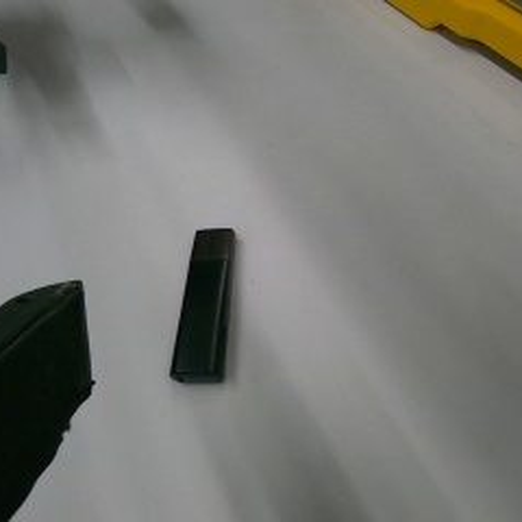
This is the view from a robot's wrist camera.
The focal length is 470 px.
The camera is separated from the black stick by 16.8 cm.
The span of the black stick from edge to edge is 1.7 cm.
